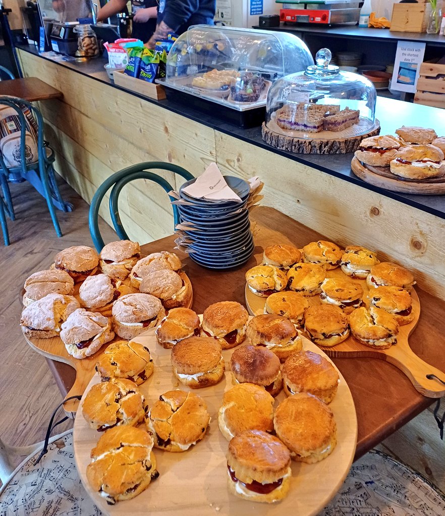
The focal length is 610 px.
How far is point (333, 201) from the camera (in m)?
1.18
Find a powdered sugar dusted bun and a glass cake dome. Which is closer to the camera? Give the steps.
Powdered sugar dusted bun: at (47, 284), depth ~ 103.7 cm
Glass cake dome: at (321, 103), depth ~ 124.8 cm
Comparison: 103.7 < 124.8
Answer: powdered sugar dusted bun
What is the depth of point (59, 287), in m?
1.04
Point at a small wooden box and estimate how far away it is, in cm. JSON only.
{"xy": [139, 85], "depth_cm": 170.1}
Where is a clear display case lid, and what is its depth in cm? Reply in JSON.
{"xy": [233, 63], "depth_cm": 155.5}
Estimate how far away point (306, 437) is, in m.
0.77
